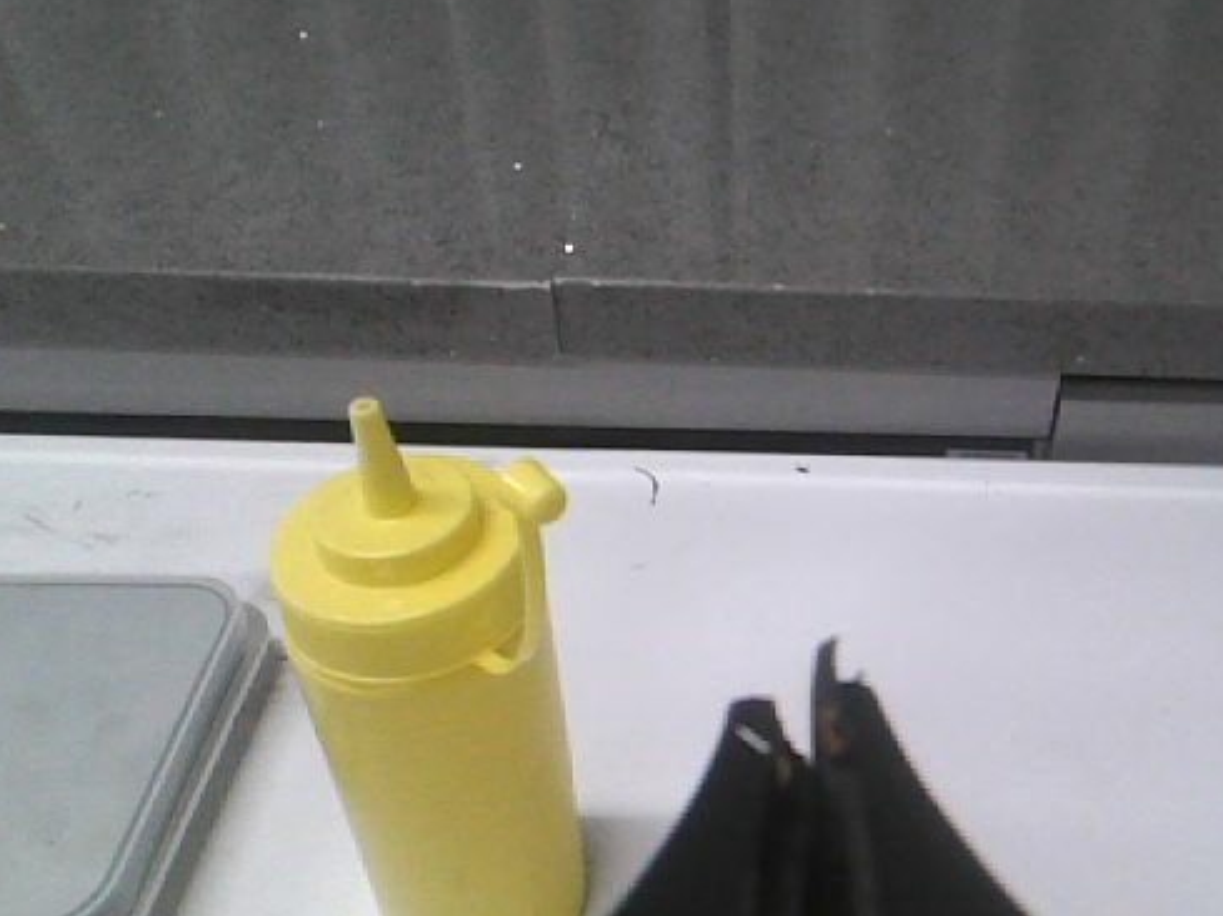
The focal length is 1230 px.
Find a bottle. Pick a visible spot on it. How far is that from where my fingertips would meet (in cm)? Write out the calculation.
Where the fingertips would meet: at (814, 789), depth ≈ 11.7 cm
Bottle: at (408, 561), depth ≈ 27.7 cm
Forward = object depth - fingertip depth = 27.7 - 11.7 = 16.0 cm
Right of the fingertips ≈ -8.7 cm
Down from the fingertips ≈ -0.7 cm
Total distance = √(forward² + right² + down²) = √(16.0² + (-8.7)² + (-0.7)²) = 18.2 cm
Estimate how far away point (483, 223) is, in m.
0.553
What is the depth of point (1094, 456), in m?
0.587
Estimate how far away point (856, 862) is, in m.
0.083
